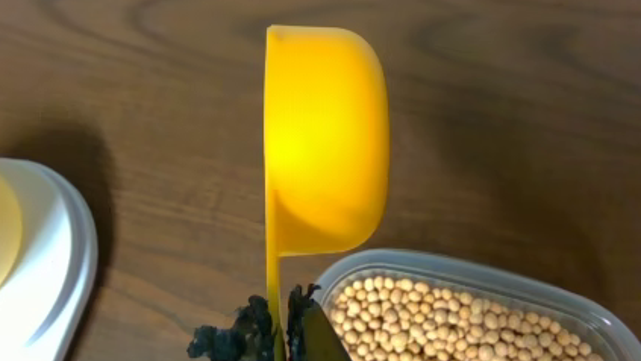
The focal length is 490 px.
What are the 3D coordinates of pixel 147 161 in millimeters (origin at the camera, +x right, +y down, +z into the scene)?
(-130, -14, 358)

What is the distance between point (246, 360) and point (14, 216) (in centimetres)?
27.5

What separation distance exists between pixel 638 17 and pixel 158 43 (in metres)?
0.371

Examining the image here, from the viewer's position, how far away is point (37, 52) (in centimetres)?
39.7

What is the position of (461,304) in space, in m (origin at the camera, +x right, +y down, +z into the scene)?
(0.071, 0.063, 0.263)

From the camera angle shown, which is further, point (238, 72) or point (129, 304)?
point (238, 72)

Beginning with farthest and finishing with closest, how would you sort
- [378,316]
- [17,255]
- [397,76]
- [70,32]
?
[70,32] > [397,76] > [17,255] > [378,316]

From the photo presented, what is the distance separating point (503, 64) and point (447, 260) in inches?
7.40

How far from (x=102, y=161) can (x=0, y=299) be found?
0.119m

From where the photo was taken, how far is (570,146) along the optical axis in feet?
1.160

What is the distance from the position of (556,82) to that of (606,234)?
0.368ft

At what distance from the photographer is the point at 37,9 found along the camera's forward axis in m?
0.414

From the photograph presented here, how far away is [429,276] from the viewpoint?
0.865 ft

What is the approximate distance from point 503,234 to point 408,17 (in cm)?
18.1

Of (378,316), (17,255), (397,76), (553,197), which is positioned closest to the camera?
(378,316)

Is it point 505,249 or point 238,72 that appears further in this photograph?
point 238,72

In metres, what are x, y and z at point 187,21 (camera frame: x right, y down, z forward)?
(-0.113, -0.133, 0.401)

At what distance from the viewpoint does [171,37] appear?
1.300ft

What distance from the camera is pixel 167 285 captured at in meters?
0.325

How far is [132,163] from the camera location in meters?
0.358

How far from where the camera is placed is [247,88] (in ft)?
1.235

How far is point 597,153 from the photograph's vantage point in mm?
352

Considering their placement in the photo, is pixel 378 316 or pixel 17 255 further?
pixel 17 255
